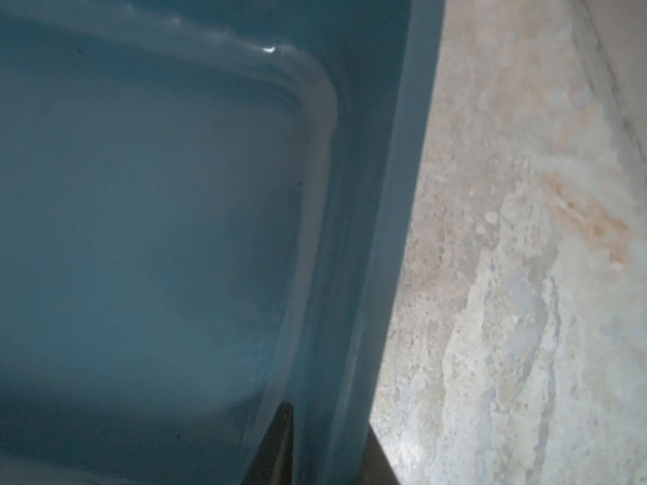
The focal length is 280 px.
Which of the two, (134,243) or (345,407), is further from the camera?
(134,243)

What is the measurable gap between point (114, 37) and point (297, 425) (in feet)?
0.563

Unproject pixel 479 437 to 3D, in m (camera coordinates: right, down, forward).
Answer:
(0.078, 0.091, 0.135)

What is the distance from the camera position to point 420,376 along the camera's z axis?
0.136m

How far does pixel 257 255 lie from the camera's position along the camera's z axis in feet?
0.427

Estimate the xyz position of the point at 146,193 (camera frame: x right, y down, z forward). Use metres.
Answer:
(-0.081, -0.021, 0.126)

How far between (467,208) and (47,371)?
0.217 m

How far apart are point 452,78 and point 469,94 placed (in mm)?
11

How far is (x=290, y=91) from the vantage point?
12.7 centimetres

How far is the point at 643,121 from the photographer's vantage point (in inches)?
5.39

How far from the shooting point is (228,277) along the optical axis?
129mm

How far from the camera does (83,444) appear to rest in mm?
128

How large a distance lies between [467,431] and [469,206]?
105 mm

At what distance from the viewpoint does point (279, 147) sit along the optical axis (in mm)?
128

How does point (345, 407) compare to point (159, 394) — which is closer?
point (345, 407)

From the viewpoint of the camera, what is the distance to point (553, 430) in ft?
0.445

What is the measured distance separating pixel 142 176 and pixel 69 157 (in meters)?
0.034

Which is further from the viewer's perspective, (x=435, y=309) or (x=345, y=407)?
(x=435, y=309)

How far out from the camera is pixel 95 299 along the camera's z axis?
0.126 meters

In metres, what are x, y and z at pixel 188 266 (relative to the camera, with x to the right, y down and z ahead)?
(-0.063, 0.011, 0.128)

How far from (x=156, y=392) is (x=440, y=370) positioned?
140 millimetres
